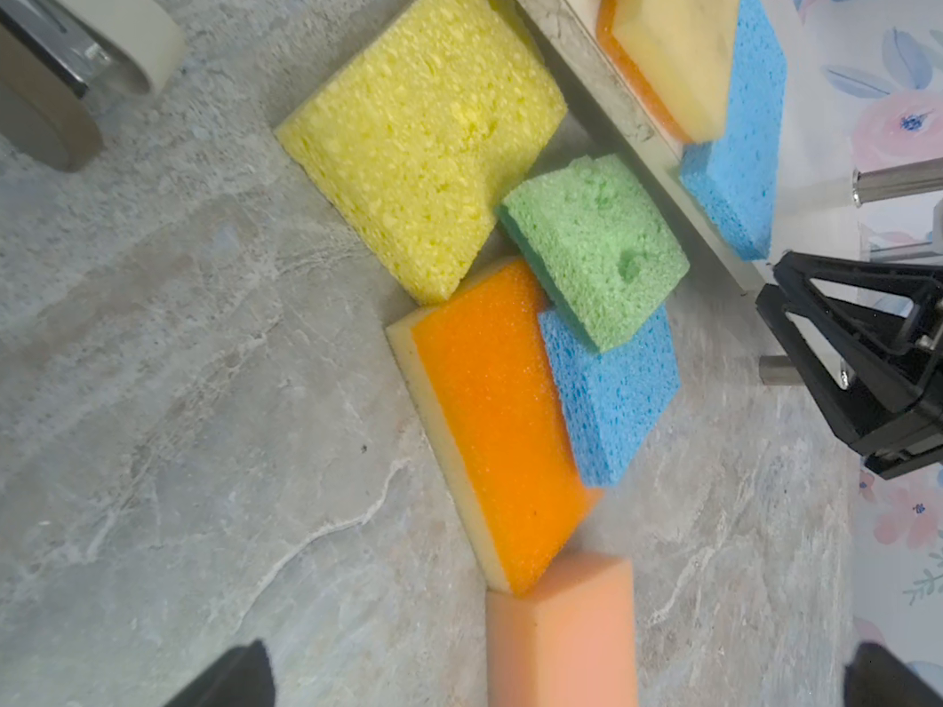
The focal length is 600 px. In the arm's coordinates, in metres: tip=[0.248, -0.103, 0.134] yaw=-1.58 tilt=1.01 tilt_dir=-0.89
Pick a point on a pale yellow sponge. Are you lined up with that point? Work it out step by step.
Pale yellow sponge: pixel (419, 137)
Where the gripper would land if lowered vertically: (215, 557)
Error right in the picture ≈ 0.054 m
Error up in the picture ≈ 0.130 m
Picture right, in the arm's axes = (cos(yaw), sin(yaw)) = (cos(-1.58), sin(-1.58)) = (-0.009, -1.000)
Picture up, in the arm's axes = (-sin(yaw), cos(yaw)) = (1.000, -0.009)
Move = error right × picture right + error up × picture up = 0.054 × (-0.009, -1.000) + 0.130 × (1.000, -0.009) = (0.130, -0.055) m
Target = tip + move = (0.248, -0.103) + (0.130, -0.055) = (0.378, -0.158) m
Distance to move = √(0.130² + (-0.055)²) = 0.141 m
Lined up (within 0.02 m)? 0.141 ≥ 0.02, so no
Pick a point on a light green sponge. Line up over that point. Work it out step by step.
Light green sponge: pixel (584, 222)
Where the gripper would land if lowered vertically: (215, 557)
Error right in the picture ≈ 0.119 m
Error up in the picture ≈ 0.109 m
Picture right, in the arm's axes = (cos(yaw), sin(yaw)) = (cos(-1.58), sin(-1.58)) = (-0.009, -1.000)
Picture up, in the arm's axes = (-sin(yaw), cos(yaw)) = (1.000, -0.009)
Move = error right × picture right + error up × picture up = 0.119 × (-0.009, -1.000) + 0.109 × (1.000, -0.009) = (0.108, -0.120) m
Target = tip + move = (0.248, -0.103) + (0.108, -0.120) = (0.356, -0.223) m
Distance to move = √(0.108² + (-0.120)²) = 0.161 m
Lined up before the move (within 0.02 m)? 0.161 ≥ 0.02, so no
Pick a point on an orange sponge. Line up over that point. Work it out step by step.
Orange sponge: pixel (472, 348)
Where the gripper would land if lowered vertically: (215, 557)
Error right in the picture ≈ 0.078 m
Error up in the picture ≈ 0.060 m
Picture right, in the arm's axes = (cos(yaw), sin(yaw)) = (cos(-1.58), sin(-1.58)) = (-0.009, -1.000)
Picture up, in the arm's axes = (-sin(yaw), cos(yaw)) = (1.000, -0.009)
Move = error right × picture right + error up × picture up = 0.078 × (-0.009, -1.000) + 0.060 × (1.000, -0.009) = (0.059, -0.079) m
Target = tip + move = (0.248, -0.103) + (0.059, -0.079) = (0.307, -0.182) m
Distance to move = √(0.059² + (-0.079)²) = 0.099 m
Lined up before the move (within 0.02 m)? 0.099 ≥ 0.02, so no
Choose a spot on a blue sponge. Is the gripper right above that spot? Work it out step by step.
Blue sponge: pixel (726, 167)
Where the gripper would land if lowered vertically: (215, 557)
Error right in the picture ≈ 0.180 m
Error up in the picture ≈ 0.141 m
Picture right, in the arm's axes = (cos(yaw), sin(yaw)) = (cos(-1.58), sin(-1.58)) = (-0.009, -1.000)
Picture up, in the arm's axes = (-sin(yaw), cos(yaw)) = (1.000, -0.009)
Move = error right × picture right + error up × picture up = 0.180 × (-0.009, -1.000) + 0.141 × (1.000, -0.009) = (0.139, -0.181) m
Target = tip + move = (0.248, -0.103) + (0.139, -0.181) = (0.387, -0.284) m
Distance to move = √(0.139² + (-0.181)²) = 0.228 m
Lined up (within 0.02 m)? 0.228 ≥ 0.02, so no
